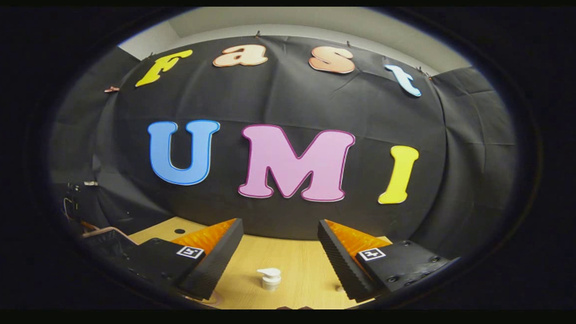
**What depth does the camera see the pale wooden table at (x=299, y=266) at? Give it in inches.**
Approximately 16.8in.

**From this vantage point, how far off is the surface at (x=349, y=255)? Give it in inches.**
I'd estimate 2.8in.

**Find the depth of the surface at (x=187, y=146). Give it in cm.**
The camera is 45.3cm from the surface at (x=187, y=146).

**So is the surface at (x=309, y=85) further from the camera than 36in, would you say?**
no

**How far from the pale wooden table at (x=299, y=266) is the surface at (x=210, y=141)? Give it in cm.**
61.8cm

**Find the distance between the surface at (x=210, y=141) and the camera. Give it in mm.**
Looks like 454mm.

